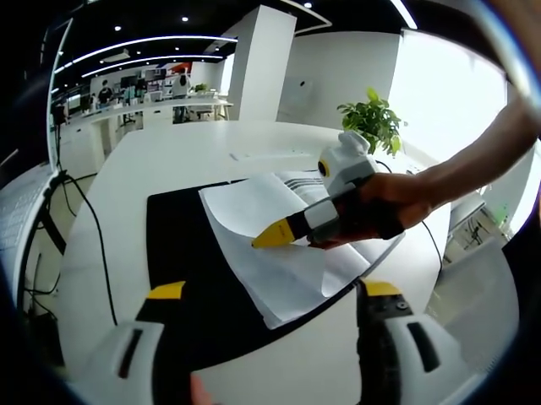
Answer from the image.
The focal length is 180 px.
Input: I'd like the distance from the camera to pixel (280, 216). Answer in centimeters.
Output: 31.3
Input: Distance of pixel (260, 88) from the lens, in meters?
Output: 2.444
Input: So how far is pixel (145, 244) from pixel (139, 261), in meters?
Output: 0.034
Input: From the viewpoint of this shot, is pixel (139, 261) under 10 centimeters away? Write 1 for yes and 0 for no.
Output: 0
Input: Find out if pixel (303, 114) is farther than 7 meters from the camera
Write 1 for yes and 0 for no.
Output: 0
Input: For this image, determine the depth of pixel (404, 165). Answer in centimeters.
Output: 97.2
